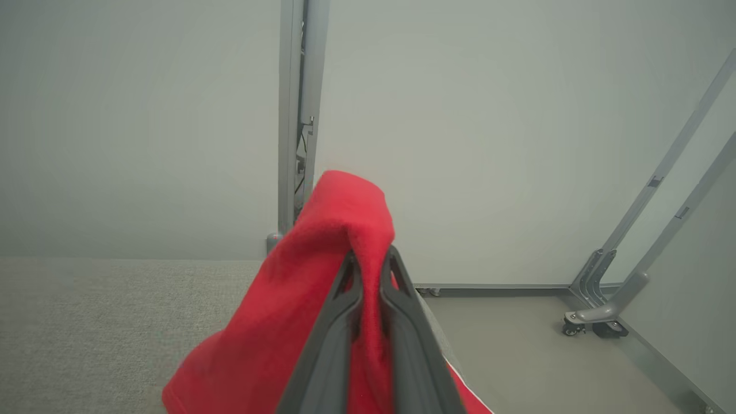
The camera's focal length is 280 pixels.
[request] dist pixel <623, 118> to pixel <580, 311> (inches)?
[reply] distance from pixel <623, 118> to pixel <580, 311> is roughly 22.5 in
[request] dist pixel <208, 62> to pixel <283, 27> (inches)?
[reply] distance from pixel <208, 62> to pixel <283, 27> is roughly 5.4 in
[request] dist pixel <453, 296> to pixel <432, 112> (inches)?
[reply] distance from pixel <453, 296> to pixel <432, 112> is roughly 23.9 in
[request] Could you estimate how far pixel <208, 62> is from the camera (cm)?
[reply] From the viewpoint of this photo, pixel <208, 62> is 45.8 cm away.
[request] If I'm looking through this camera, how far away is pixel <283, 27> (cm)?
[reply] Seen from the camera, pixel <283, 27> lies at a depth of 45.9 cm.
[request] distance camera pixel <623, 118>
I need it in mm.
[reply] Relative to the camera, pixel <623, 118> sits at a depth of 635 mm.
